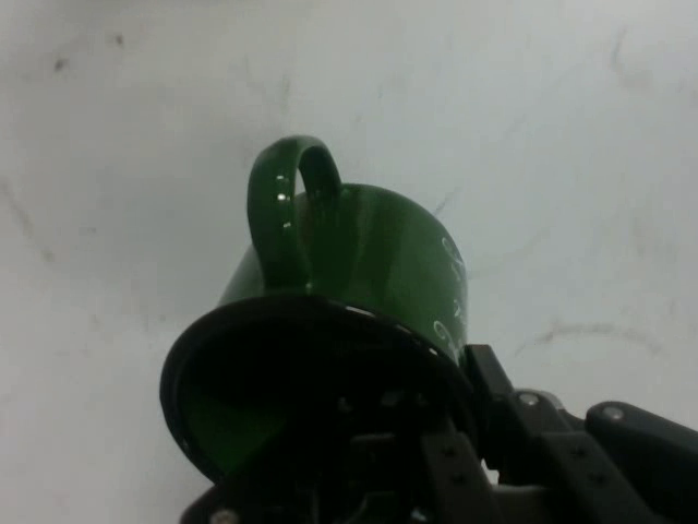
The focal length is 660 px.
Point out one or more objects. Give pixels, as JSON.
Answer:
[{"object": "green mug", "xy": [350, 296]}]

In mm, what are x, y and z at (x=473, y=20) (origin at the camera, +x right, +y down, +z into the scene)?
(62, -121, 333)

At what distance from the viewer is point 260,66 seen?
13.67 inches

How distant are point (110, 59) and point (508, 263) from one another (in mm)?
235

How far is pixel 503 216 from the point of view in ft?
1.072

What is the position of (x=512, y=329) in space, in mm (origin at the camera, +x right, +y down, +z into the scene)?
(79, 33, 323)

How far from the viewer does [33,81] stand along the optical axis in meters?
0.360

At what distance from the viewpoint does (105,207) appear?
35.0 cm

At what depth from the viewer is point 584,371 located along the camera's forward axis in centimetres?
31.8

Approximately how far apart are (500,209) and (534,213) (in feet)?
0.055

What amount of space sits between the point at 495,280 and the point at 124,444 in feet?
0.676

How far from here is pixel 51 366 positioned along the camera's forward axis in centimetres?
34.8

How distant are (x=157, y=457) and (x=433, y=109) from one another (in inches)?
8.88

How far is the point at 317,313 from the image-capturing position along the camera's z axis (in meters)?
0.131

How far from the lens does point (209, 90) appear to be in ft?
1.145
